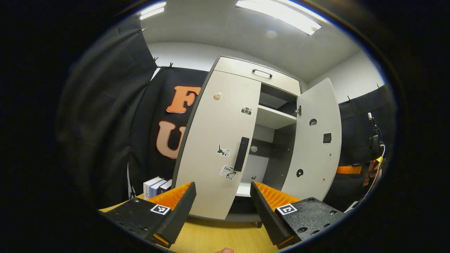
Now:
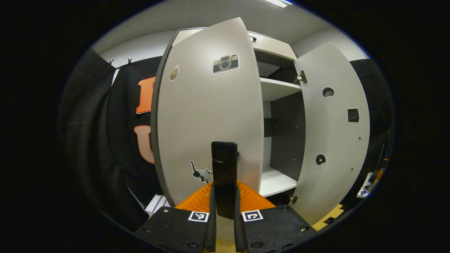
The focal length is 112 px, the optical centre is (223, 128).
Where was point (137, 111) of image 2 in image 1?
[167, 109]
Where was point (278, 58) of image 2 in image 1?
[286, 94]
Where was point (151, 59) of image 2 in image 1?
[189, 70]
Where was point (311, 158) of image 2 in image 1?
[293, 172]
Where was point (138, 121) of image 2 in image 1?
[165, 117]
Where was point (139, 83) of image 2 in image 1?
[175, 87]
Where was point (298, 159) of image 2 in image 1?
[283, 175]
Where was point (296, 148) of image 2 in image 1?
[284, 165]
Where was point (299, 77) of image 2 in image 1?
[297, 110]
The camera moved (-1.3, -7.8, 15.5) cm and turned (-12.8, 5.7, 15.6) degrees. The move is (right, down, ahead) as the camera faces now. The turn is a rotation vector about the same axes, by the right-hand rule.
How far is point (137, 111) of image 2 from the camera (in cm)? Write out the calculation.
Match in image 1: (167, 109)
Lens distortion: too large to triangulate
Depth ≈ 61.0 cm
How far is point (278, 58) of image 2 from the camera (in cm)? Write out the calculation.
Match in image 1: (286, 94)
Lens distortion: too large to triangulate
Depth ≈ 34.6 cm
